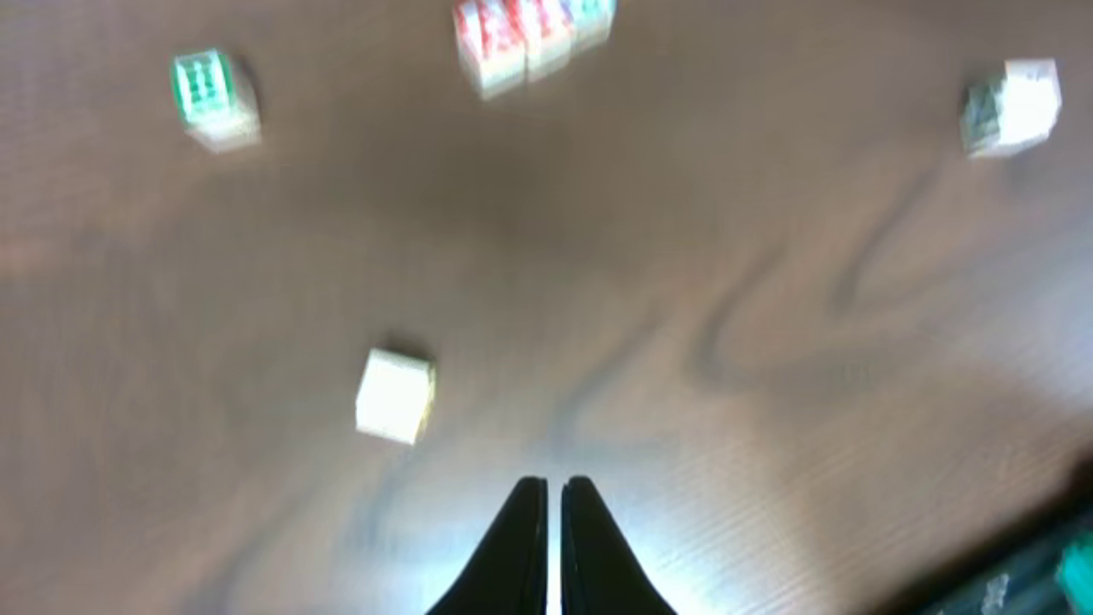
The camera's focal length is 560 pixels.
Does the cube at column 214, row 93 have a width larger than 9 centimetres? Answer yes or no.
no
